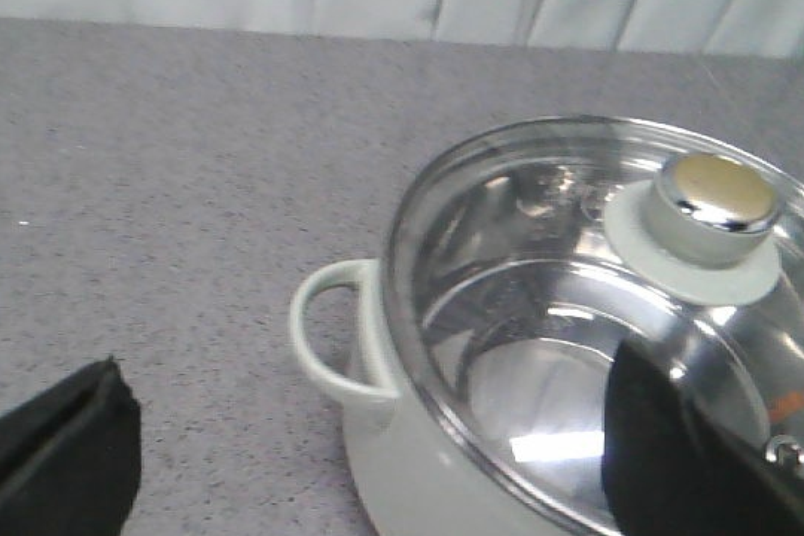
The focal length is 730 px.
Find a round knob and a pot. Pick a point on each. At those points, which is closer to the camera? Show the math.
Round knob: at (710, 209), depth ~ 26.2 cm
Pot: at (502, 410), depth ~ 37.3 cm
Compare the depths: 26.2 < 37.3
Closer to the camera: round knob
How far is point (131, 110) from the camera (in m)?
0.574
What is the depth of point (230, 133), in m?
0.570
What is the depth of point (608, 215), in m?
0.291
